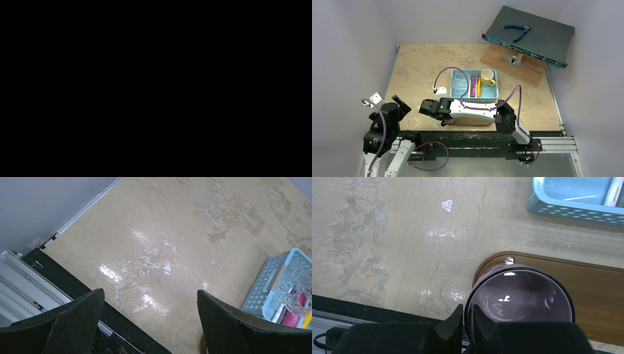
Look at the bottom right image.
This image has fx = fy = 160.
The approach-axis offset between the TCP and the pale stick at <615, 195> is 12.2 cm.
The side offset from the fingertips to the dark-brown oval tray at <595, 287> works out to 16.4 cm right.
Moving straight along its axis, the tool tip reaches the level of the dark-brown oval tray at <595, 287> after 4.8 cm.
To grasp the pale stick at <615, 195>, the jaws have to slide right.
